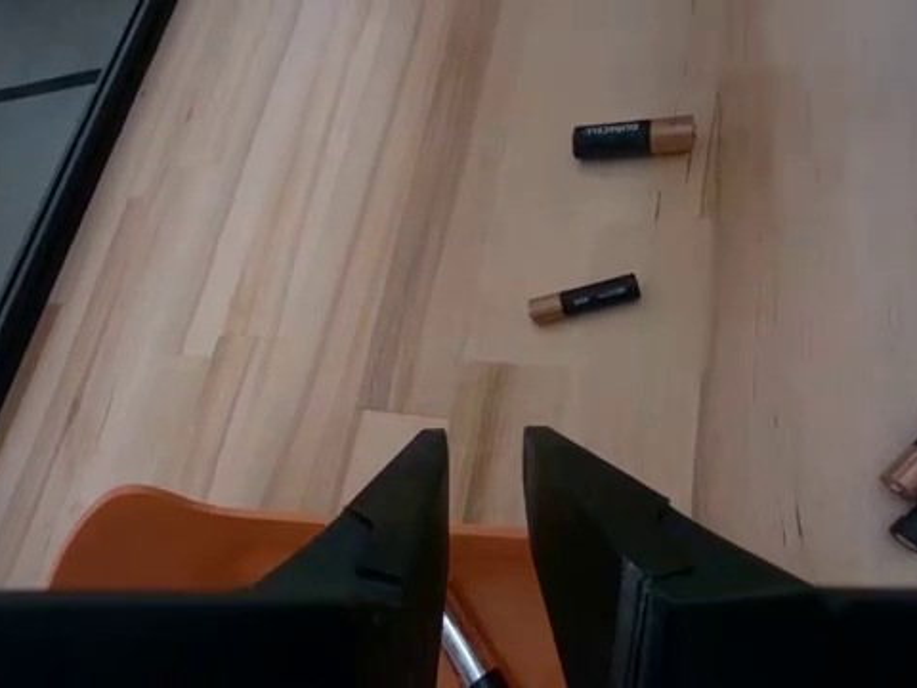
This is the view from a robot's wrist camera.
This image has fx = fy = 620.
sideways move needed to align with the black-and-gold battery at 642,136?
Looks like 0.081 meters to the right.
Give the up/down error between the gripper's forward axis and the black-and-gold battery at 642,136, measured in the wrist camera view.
A correction of 0.051 meters up.
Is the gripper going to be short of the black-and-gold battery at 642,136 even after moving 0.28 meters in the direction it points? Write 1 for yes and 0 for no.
0
